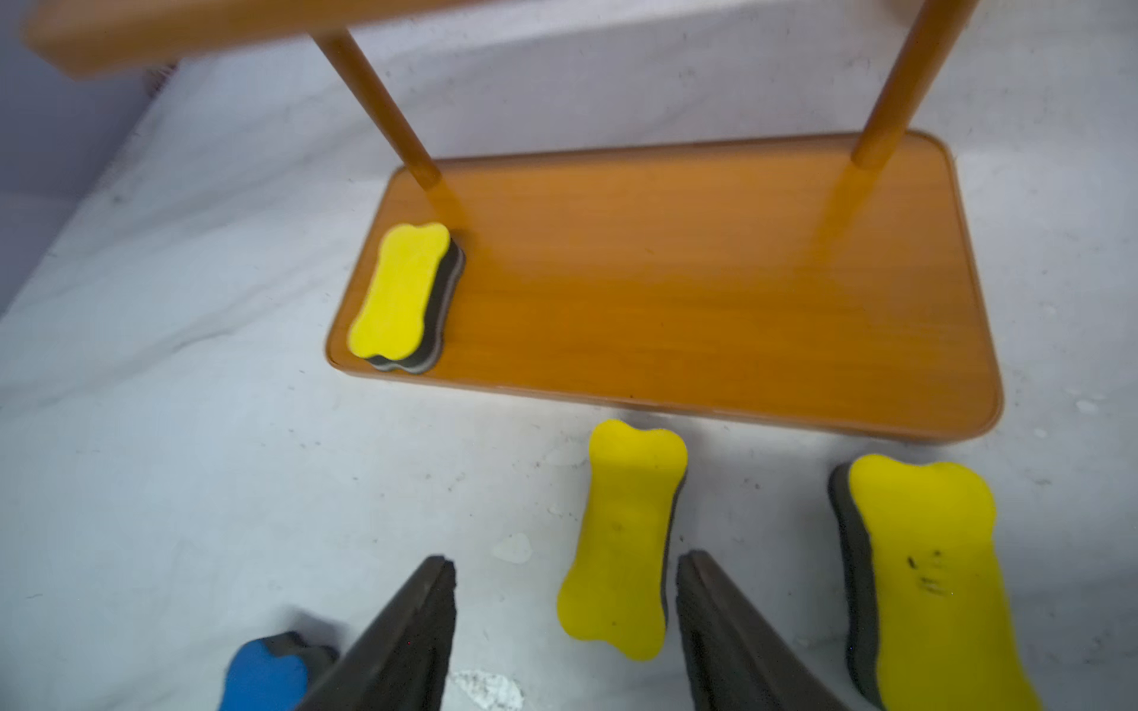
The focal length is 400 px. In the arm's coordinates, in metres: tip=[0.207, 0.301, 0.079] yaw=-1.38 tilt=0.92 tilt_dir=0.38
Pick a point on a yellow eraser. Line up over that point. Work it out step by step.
Yellow eraser: pixel (610, 601)
Where the gripper would land: (600, 566)
Error right in the image ≈ 0.003 m
Error up in the image ≈ -0.010 m
Image right, in the arm's axes = (cos(yaw), sin(yaw)) = (cos(-1.38), sin(-1.38)) = (0.190, -0.982)
Image up, in the arm's axes = (-sin(yaw), cos(yaw)) = (0.982, 0.190)
Move = error right × image right + error up × image up = 0.003 × (0.190, -0.982) + (-0.010) × (0.982, 0.190) = (-0.009, -0.005) m
Target = tip + move = (0.207, 0.301) + (-0.009, -0.005) = (0.198, 0.296) m
Distance to move = √((-0.009)² + (-0.005)²) = 0.010 m
Lined up before moving (within 0.02 m)? 0.010 < 0.02, so yes
